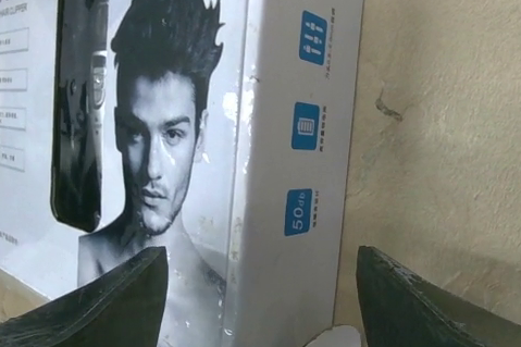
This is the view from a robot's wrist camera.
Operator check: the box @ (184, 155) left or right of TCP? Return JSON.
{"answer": "left"}

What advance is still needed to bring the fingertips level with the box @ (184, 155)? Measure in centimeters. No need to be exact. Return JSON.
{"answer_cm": 3}

